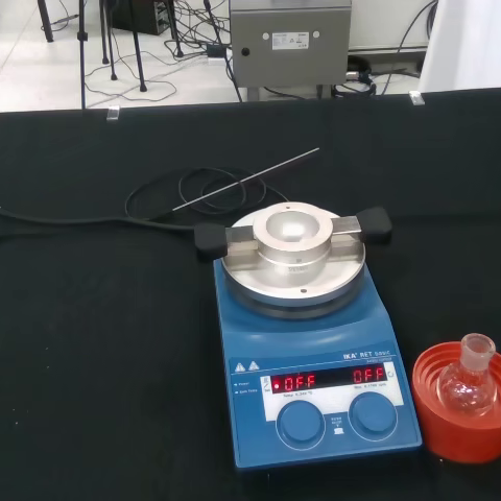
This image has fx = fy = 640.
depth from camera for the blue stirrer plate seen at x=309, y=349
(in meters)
0.575 m or so.

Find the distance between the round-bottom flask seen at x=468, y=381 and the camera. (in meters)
It's 0.541 m away.

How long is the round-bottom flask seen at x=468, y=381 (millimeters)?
About 70 mm.

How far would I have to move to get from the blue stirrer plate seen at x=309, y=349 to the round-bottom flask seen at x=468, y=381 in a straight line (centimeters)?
It comes to 13.6 cm.

